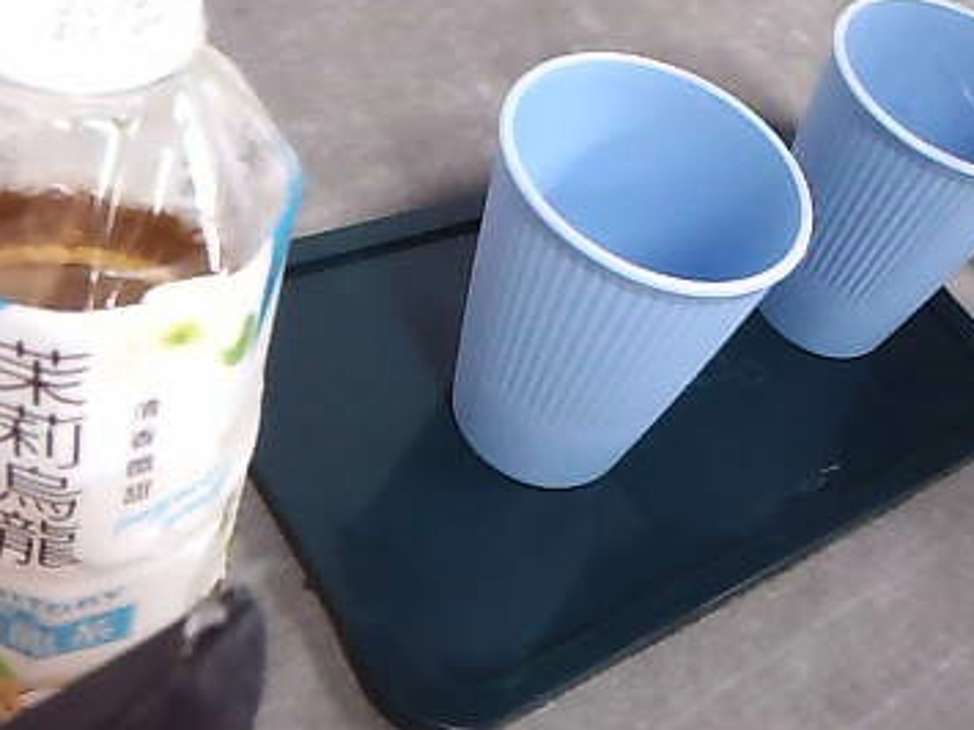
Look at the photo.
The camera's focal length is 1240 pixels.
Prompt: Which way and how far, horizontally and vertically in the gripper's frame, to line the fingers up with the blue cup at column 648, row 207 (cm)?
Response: Left 0.8 centimeters, down 2.6 centimeters.

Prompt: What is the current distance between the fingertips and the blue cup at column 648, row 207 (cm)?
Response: 25.0 centimeters.

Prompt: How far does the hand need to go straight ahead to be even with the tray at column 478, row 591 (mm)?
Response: 191 millimeters.

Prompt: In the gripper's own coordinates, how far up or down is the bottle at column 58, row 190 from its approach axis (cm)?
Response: Up 3.0 centimeters.

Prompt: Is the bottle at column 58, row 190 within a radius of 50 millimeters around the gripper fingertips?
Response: No.

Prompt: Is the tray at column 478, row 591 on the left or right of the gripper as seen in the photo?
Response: Left.

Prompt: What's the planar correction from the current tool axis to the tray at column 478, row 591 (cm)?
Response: Left 5.5 centimeters, down 12.0 centimeters.

